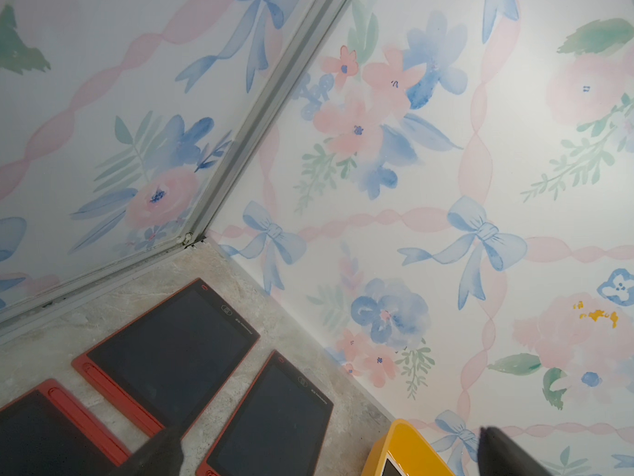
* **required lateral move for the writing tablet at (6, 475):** Left
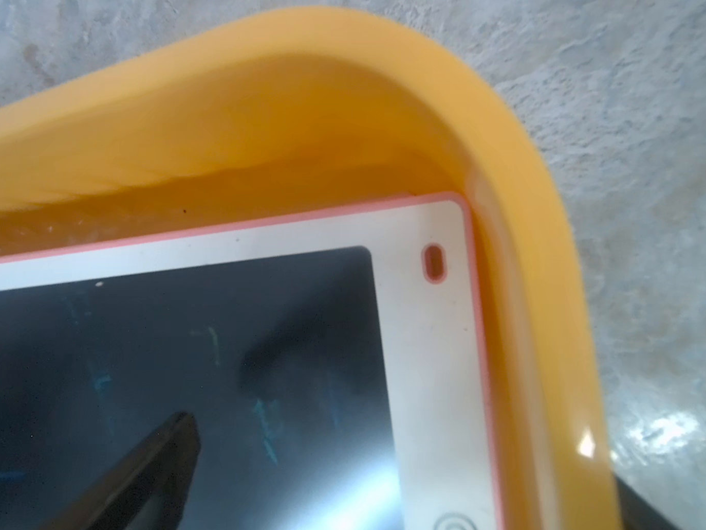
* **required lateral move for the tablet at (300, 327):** Left
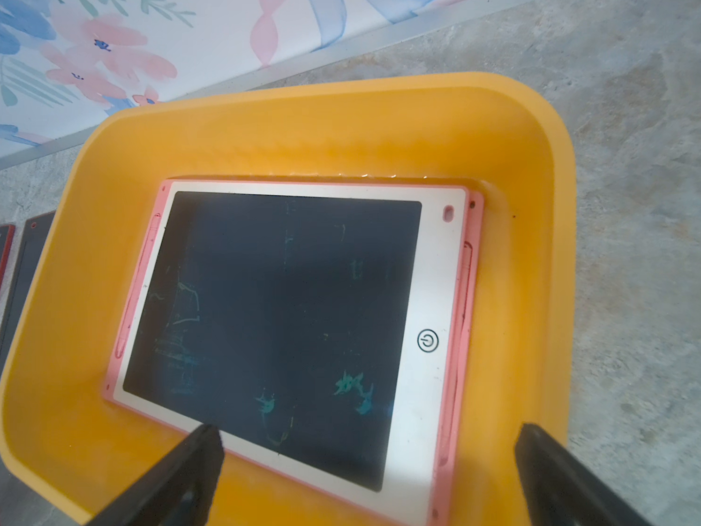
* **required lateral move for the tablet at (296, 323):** Left
